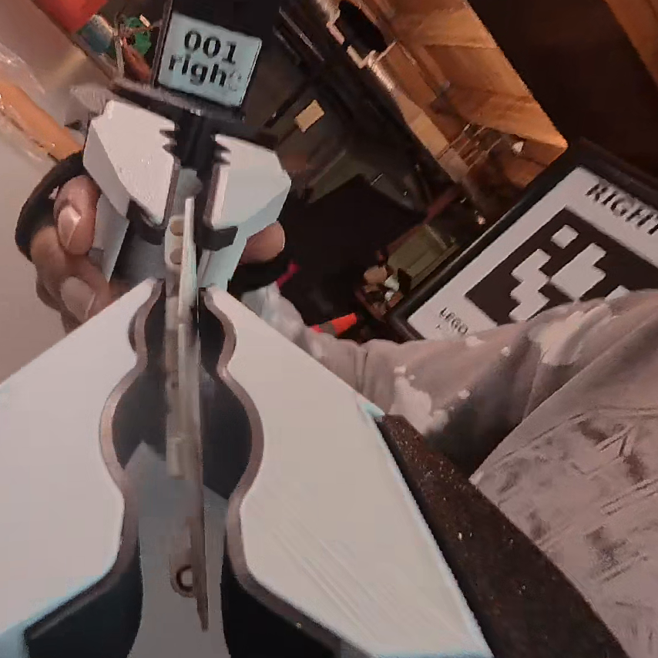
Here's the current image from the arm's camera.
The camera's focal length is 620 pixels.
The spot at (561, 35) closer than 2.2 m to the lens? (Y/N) N
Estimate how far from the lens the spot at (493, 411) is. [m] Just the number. 0.425
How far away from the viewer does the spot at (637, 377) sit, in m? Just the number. 0.364
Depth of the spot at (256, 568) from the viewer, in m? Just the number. 0.071
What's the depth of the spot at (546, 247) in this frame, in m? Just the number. 0.808
